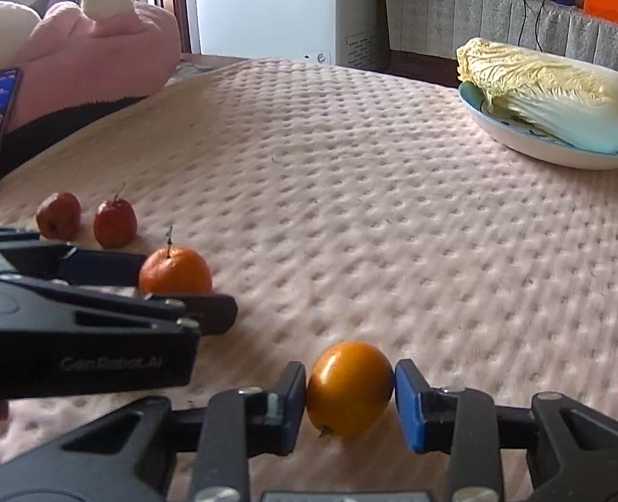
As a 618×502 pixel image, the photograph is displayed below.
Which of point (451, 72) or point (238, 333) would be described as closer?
point (238, 333)

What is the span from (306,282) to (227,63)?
1.720 feet

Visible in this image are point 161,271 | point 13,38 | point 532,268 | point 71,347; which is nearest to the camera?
point 71,347

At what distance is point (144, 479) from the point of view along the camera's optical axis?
2.45 inches

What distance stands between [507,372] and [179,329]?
14.4cm

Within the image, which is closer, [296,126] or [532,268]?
[532,268]

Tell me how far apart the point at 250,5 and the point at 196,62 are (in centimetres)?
141.4

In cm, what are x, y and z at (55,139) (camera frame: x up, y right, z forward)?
(12.4, -28.2, 42.0)

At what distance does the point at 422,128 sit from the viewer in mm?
400

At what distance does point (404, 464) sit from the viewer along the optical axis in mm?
154

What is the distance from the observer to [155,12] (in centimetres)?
48.2

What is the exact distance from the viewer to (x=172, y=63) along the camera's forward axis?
1.608ft

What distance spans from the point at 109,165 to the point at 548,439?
1.312 ft

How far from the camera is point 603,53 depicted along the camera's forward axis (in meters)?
1.221

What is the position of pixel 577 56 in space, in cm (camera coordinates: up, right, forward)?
(73.7, 97.5, 129.7)

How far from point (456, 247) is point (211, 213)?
0.537 feet

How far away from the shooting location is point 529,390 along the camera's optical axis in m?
0.174

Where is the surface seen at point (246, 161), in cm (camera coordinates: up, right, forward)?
(7.4, -5.2, 36.0)

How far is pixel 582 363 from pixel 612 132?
0.806 ft

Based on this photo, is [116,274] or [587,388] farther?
[116,274]

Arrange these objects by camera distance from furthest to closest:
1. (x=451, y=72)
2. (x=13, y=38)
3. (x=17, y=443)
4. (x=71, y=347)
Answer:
(x=451, y=72) > (x=13, y=38) > (x=17, y=443) > (x=71, y=347)

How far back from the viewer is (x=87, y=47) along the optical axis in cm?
41.1

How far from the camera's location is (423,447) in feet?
0.305
